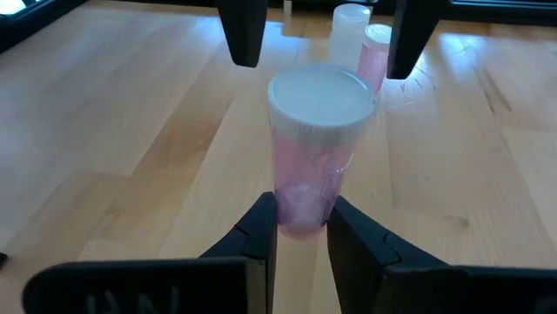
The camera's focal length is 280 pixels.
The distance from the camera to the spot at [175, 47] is 13.0 inches.
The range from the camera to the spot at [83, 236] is 7.0 inches.
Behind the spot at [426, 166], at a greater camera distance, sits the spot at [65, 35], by 5.6 inches.
